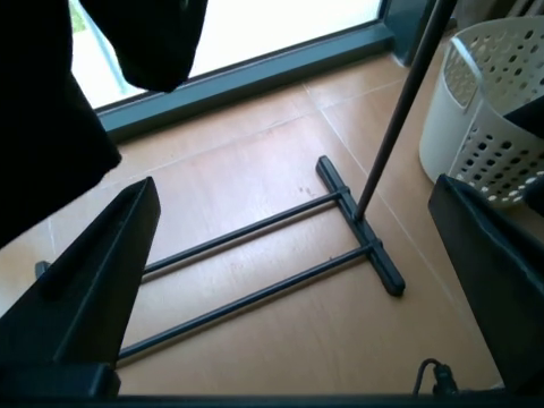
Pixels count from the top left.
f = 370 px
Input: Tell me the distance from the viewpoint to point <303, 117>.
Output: Approximately 108.2 cm.
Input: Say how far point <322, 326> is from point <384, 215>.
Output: Close to 32.4 cm.
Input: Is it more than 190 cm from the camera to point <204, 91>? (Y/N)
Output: N
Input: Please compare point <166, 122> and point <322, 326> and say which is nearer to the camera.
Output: Point <322, 326>, by the look of it.
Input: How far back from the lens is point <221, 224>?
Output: Somewhere near 92.4 cm.
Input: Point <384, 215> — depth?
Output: It's 93.3 cm away.
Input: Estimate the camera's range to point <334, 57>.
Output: Roughly 112.7 cm.
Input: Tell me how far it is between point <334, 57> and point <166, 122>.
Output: 55.0 cm or so.
